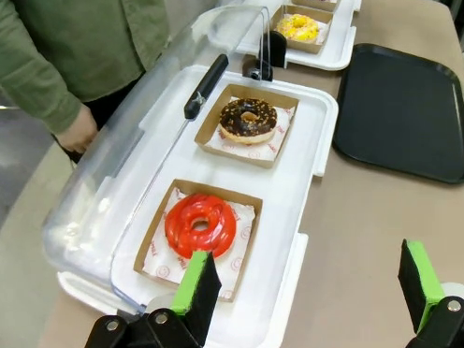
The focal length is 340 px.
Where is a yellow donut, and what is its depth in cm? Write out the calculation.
Location: (297, 27)
Endpoints: (278, 23), (318, 31)
Apparent size = √((318 − 278)² + (31 − 23)²) = 41 px
Real size ≈ 9.0 cm
Depth = focal length × real size / apparent size = 340 × 9.0 / 41 = 74.6 cm
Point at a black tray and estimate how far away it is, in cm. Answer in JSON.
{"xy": [401, 123], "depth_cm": 60.0}
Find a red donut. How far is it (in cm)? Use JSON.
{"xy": [198, 208], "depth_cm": 42.1}
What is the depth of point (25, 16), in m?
0.381
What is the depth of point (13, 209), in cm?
132.7
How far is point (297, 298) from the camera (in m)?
0.398
